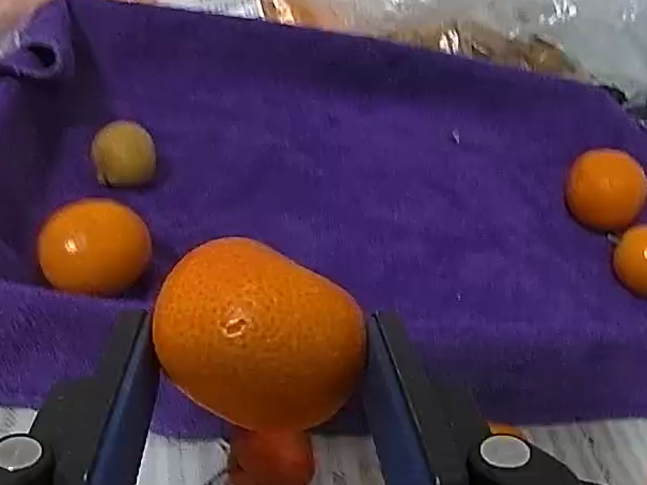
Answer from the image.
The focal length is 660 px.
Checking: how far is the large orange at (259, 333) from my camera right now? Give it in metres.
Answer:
around 0.102 meters
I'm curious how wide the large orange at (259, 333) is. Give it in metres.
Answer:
around 0.037 meters
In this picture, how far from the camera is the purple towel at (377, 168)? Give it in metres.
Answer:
around 0.305 meters
